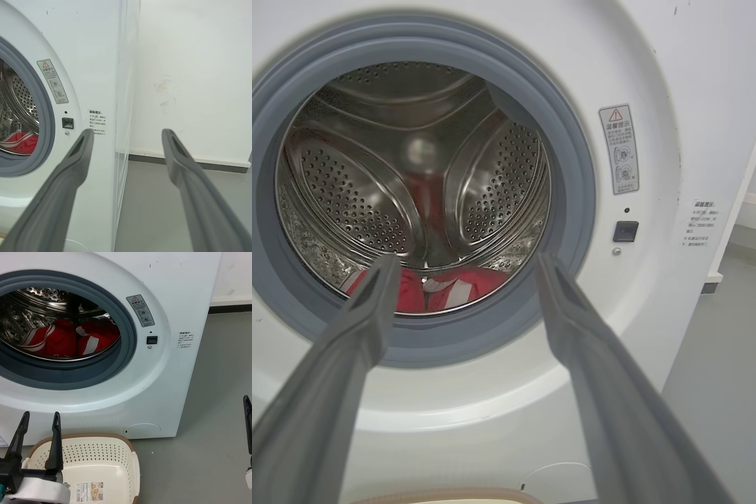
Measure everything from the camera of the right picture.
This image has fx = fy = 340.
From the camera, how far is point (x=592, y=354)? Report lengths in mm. ~72 millimeters
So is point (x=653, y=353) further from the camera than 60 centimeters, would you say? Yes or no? no
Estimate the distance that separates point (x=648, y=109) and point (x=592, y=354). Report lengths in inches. ~11.7 inches
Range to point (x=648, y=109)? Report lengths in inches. ~12.1 inches
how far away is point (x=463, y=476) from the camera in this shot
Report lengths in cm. ~47.5 centimeters
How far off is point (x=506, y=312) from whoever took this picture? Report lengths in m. ~0.407 meters
